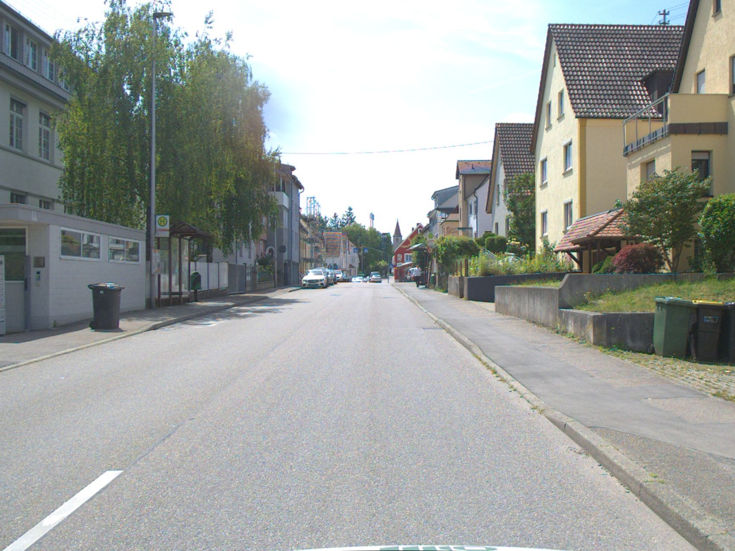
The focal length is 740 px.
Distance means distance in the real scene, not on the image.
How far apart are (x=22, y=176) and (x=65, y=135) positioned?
13.2 ft

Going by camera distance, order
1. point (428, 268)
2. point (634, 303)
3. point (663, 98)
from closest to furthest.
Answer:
point (634, 303)
point (663, 98)
point (428, 268)

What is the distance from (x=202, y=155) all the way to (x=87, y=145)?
4.31 meters

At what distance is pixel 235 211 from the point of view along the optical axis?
1524 inches

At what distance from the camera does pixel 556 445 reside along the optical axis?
6416 mm

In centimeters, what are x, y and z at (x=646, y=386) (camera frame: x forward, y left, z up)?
(876, -334, -127)

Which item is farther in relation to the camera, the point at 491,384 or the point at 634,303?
the point at 634,303

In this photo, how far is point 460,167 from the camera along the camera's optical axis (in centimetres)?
7179

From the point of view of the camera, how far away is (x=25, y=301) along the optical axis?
18.3 metres

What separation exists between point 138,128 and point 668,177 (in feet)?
57.3

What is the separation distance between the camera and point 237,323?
20472 millimetres

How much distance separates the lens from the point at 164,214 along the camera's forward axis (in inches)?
1037

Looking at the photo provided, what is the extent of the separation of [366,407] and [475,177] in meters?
65.5

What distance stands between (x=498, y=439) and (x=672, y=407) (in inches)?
81.8

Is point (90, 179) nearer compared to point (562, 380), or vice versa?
point (562, 380)

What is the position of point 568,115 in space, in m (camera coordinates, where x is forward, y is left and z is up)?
(36.10, -9.91, 7.51)

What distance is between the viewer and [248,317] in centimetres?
2220

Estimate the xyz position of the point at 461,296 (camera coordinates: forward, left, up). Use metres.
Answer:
(33.28, -4.23, -0.90)

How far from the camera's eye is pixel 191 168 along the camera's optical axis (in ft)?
91.4

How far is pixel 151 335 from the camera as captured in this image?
1728 cm

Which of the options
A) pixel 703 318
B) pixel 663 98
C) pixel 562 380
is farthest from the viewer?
pixel 663 98

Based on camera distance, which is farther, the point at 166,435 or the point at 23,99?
the point at 23,99

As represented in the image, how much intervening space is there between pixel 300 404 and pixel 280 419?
3.45 ft
